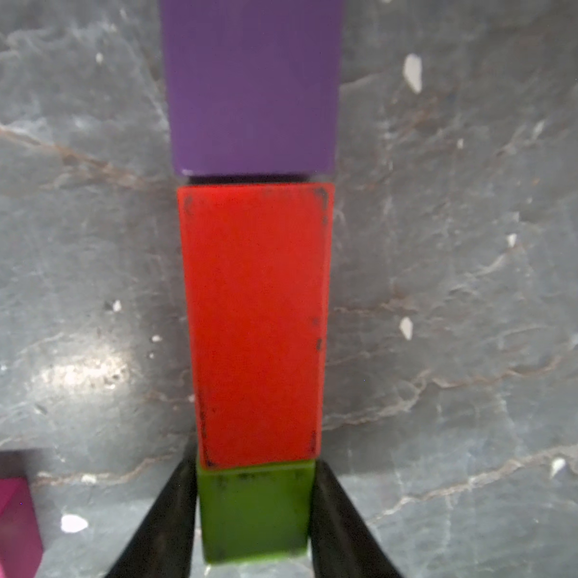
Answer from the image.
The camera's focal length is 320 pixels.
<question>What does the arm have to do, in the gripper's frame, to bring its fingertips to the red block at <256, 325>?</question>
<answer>Left: 0.1 centimeters, up: 5.2 centimeters and back: 0.6 centimeters.</answer>
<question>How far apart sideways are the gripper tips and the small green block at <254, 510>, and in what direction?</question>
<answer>Left: 0.1 centimeters.</answer>
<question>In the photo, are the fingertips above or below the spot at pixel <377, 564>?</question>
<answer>Above.</answer>
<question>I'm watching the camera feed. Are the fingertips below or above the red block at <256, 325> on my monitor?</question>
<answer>Below.</answer>
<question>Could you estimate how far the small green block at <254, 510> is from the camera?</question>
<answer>8.1 centimeters.</answer>
